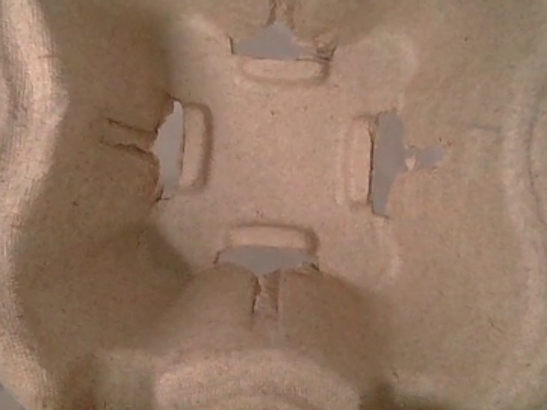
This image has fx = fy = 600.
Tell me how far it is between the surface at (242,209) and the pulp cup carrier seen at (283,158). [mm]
Just about 14 millimetres.

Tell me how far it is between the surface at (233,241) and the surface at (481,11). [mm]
Just about 64 millimetres.

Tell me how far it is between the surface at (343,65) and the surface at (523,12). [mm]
Just about 39 millimetres.

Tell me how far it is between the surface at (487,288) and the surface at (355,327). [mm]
Just about 23 millimetres.

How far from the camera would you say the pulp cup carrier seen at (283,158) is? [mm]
I'd say 129 millimetres.

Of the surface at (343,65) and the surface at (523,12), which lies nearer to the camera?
Closer: the surface at (523,12)

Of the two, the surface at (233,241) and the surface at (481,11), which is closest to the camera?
The surface at (481,11) is nearer the lens.

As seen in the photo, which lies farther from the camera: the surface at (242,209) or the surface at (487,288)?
That's the surface at (242,209).

